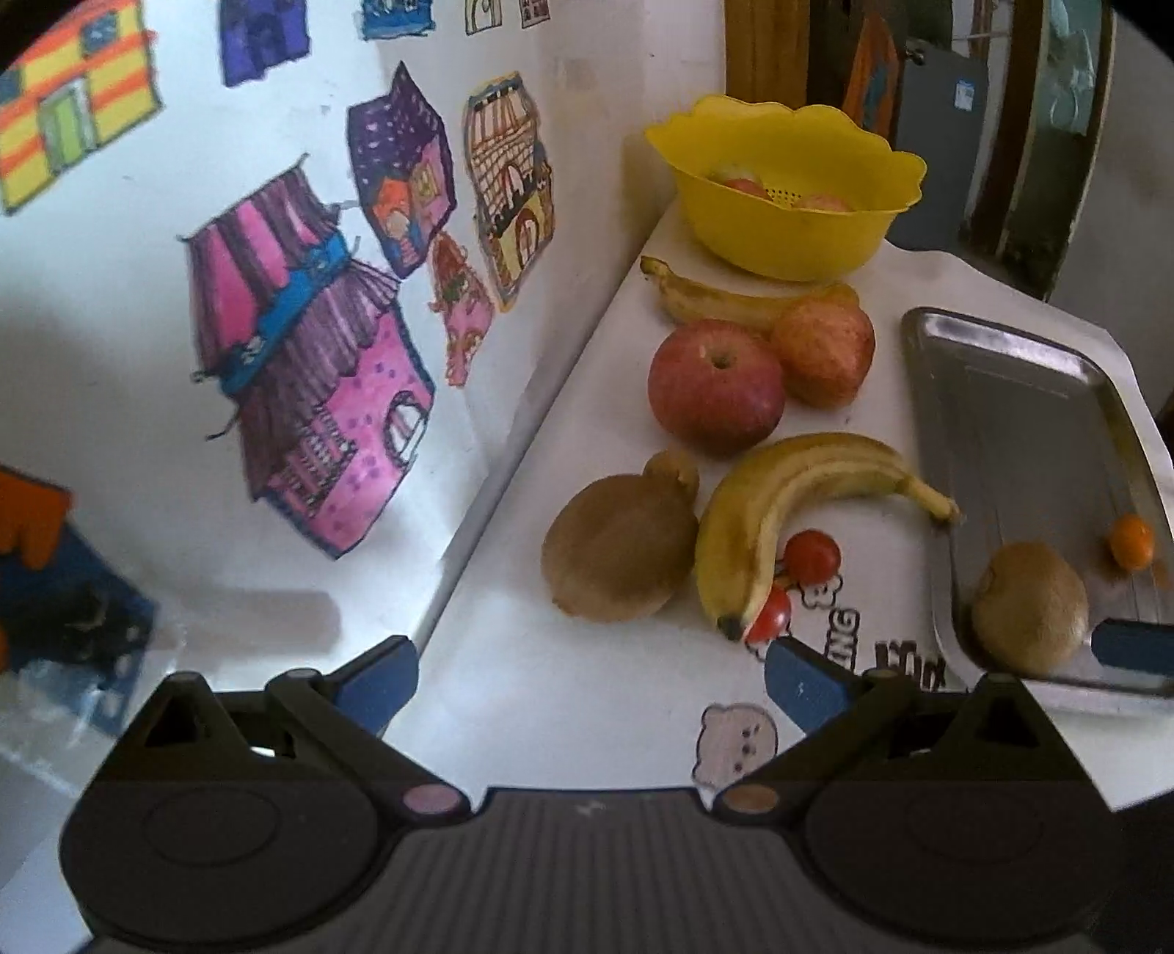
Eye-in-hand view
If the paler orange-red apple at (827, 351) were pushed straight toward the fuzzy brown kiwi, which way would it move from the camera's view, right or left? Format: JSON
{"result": "left"}
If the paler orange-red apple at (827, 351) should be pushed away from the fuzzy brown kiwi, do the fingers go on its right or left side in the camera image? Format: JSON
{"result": "left"}
